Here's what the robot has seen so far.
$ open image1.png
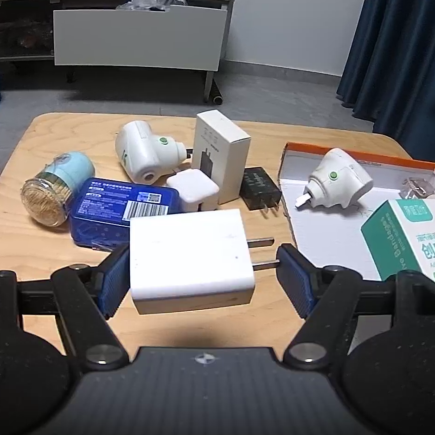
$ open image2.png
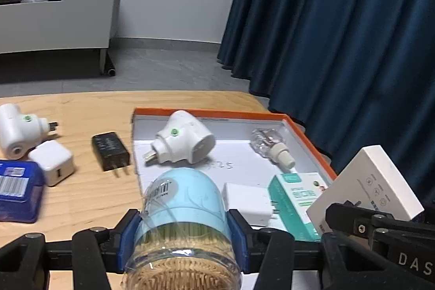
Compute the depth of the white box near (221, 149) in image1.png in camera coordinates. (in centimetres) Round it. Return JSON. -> {"estimate_cm": 31}
